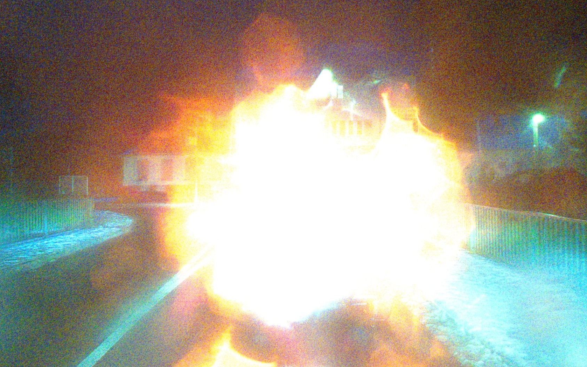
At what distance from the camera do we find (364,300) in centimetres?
558

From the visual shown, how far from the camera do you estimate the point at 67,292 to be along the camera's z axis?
785 cm

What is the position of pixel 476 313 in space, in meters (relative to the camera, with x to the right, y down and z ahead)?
(1.96, 1.33, 6.04)

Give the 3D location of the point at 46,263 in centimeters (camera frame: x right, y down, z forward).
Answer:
(-477, 146, 1098)

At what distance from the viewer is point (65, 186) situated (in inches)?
701

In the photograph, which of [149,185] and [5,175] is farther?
[149,185]

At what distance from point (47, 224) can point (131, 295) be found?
8000mm

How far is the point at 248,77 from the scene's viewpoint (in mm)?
51299

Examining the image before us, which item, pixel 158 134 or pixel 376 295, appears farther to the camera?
pixel 158 134

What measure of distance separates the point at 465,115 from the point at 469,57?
4.42 feet

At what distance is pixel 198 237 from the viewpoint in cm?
1508

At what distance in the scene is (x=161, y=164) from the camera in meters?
51.6

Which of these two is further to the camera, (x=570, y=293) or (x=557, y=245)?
(x=557, y=245)

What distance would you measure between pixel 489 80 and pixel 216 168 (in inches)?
1542

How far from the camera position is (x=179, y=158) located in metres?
51.1

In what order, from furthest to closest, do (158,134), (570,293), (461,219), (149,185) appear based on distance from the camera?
(158,134), (149,185), (461,219), (570,293)

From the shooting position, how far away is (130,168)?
52.0 metres

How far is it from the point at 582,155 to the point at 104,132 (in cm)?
6215

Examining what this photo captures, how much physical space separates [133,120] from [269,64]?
2392cm

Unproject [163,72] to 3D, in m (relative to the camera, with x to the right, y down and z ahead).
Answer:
(-16.24, -13.20, 70.82)

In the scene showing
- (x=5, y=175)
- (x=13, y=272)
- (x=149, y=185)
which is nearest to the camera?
(x=13, y=272)

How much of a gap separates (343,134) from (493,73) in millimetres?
36487

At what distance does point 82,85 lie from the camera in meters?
67.8
